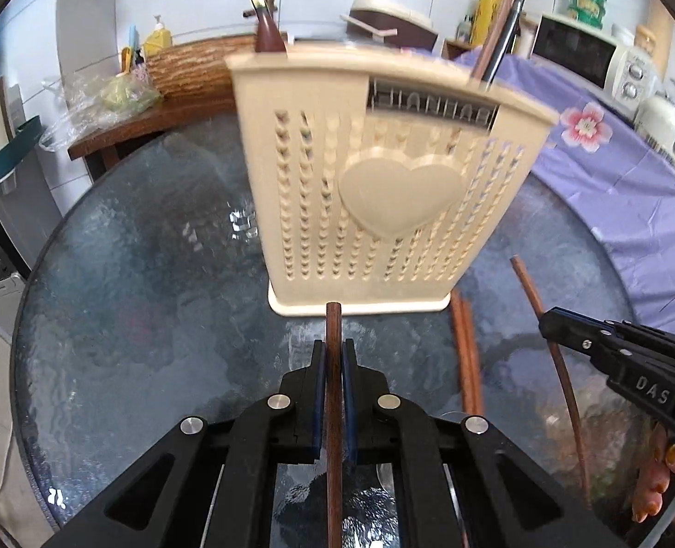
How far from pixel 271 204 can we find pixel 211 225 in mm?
155

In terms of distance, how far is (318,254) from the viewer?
148mm

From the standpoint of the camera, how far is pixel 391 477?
0.13 metres

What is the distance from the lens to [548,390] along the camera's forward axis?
0.542 feet

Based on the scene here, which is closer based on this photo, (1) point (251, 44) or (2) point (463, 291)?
(2) point (463, 291)

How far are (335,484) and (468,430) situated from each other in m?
0.07

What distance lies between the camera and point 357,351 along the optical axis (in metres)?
0.18

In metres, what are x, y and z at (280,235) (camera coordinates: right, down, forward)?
(-0.028, -0.019, 0.136)

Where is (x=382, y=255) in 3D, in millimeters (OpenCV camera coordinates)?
(24, -10, 153)

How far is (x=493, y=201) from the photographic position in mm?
125

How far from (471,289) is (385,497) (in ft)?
0.57

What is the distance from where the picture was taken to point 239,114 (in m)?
0.09

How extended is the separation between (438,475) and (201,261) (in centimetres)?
22.3

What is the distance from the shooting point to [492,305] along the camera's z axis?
0.21m

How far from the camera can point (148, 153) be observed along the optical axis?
34.1 cm

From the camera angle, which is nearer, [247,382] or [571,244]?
[247,382]

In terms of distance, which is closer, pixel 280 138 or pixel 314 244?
pixel 280 138

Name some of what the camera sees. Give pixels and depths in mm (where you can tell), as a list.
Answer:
- knife handle [269,34]
- cream plastic utensil holder [373,186]: 114 mm
- brown wooden chopstick [334,407]
- wooden side table [152,121]: 458 mm
- microwave [585,52]
- woven basket [193,68]: 436 mm
